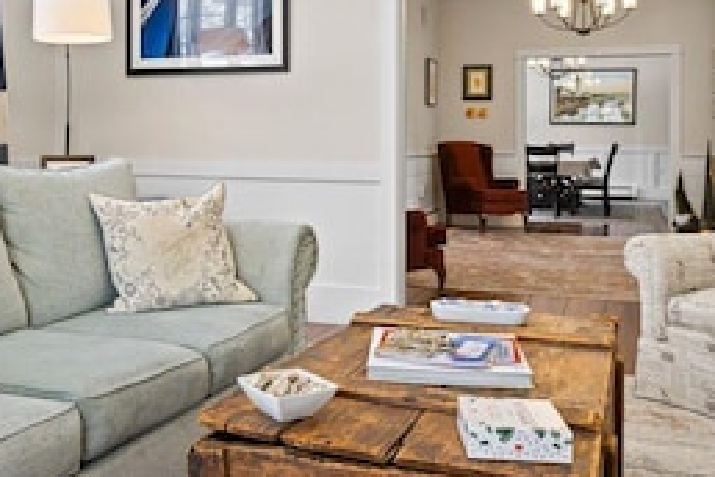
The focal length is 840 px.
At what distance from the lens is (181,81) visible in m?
4.89

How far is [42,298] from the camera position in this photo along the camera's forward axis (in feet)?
8.33

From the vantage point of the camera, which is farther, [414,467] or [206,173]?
[206,173]

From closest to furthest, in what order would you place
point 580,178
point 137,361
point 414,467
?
point 414,467 → point 137,361 → point 580,178

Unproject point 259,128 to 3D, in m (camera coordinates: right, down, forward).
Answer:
(-0.57, -0.64, 4.76)

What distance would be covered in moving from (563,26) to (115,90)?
17.0 feet

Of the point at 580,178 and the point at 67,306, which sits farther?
the point at 580,178

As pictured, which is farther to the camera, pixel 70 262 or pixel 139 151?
pixel 139 151

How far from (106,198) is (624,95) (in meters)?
10.7

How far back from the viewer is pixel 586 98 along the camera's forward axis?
41.1 ft

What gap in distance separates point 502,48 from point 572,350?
805 centimetres

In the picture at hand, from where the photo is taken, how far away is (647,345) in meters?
3.38

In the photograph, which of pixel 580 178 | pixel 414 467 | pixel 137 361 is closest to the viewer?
pixel 414 467

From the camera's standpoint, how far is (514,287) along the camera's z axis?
5.96 metres

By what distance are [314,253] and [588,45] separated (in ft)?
23.2

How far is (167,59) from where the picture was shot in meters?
4.88

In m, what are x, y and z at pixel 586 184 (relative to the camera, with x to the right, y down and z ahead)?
(2.93, -0.74, 11.21)

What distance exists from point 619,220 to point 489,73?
243 centimetres

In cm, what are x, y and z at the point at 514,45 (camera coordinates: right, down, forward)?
(173, -218, 948)

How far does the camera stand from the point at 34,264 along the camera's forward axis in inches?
101

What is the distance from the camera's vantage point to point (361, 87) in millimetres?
4528

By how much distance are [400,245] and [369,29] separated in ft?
3.85

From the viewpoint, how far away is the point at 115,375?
1953 millimetres
